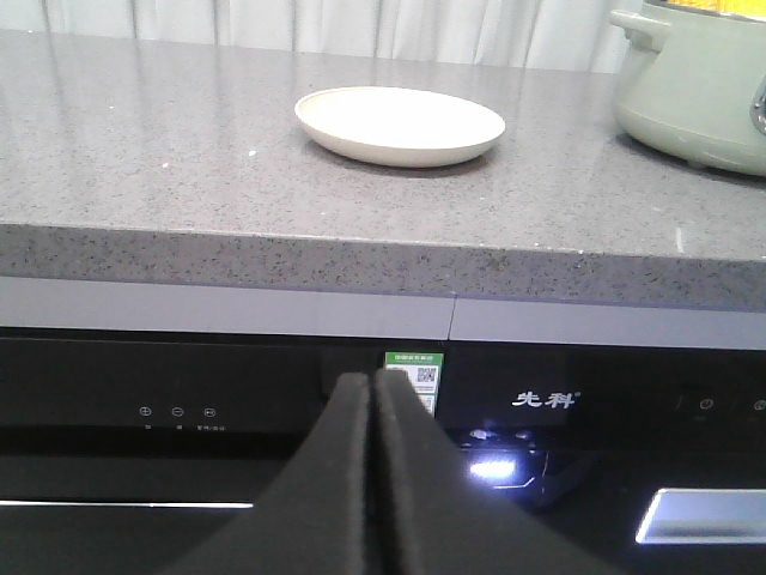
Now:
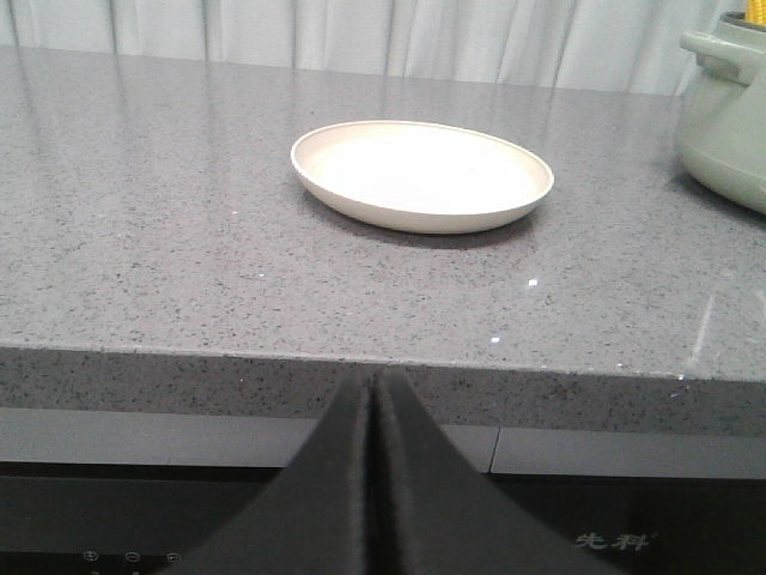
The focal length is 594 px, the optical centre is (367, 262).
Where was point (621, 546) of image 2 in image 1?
[553, 404]
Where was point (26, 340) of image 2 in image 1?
[111, 224]
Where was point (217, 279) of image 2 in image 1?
[242, 193]
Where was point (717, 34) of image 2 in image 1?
[641, 13]
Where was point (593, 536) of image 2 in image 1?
[530, 394]
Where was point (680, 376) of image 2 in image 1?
[580, 251]
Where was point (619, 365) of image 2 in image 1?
[536, 244]
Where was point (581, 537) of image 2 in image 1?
[521, 395]
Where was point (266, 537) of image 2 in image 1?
on the gripper
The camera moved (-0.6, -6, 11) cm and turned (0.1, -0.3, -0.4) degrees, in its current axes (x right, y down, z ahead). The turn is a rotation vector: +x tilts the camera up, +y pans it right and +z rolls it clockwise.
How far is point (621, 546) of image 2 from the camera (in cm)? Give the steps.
Match in image 1: (553, 404)
Lens distortion: small
With the camera's turn undone = (553, 404) rotated by (-0.1, 0.3, 0.4) degrees = (555, 407)
Shift in y = 407 - 546 = -139 px
Pixels from centre = 407 - 262 = 145 px
Depth = (focal length · move down - pixels from centre · move ahead) / shift = (594 · (-6) - 145 · 11) / (-139) = (-3564 - 1595) / (-139) = -5159 / (-139) = 37.1 cm
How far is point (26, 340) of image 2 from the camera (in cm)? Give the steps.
Match in image 1: (111, 224)
Lens distortion: small
With the camera's turn undone = (111, 224) rotated by (-0.1, 0.3, 0.4) degrees = (115, 223)
Shift in y = 223 - 340 = -117 px
Pixels from centre = 223 - 262 = -39 px
Depth = (focal length · move down - pixels from centre · move ahead) / shift = (594 · (-6) - (-39) · 11) / (-117) = (-3564 - (-429)) / (-117) = -3135 / (-117) = 26.8 cm
